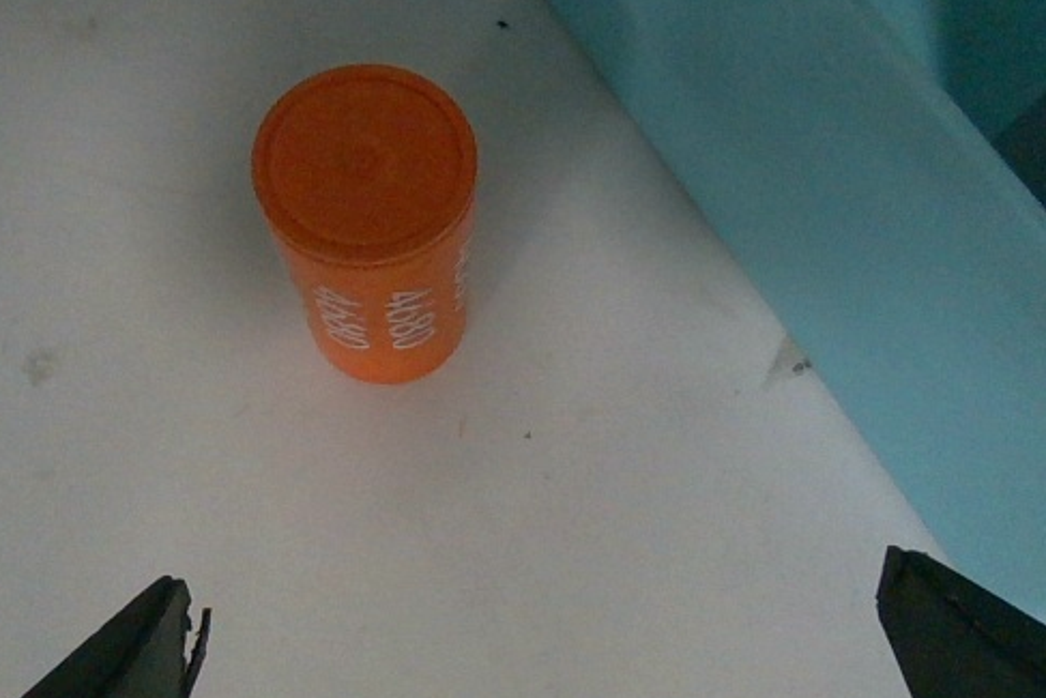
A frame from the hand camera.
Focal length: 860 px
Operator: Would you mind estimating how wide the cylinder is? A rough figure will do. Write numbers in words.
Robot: four centimetres
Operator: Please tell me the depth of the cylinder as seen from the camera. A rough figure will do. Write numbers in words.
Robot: sixteen centimetres
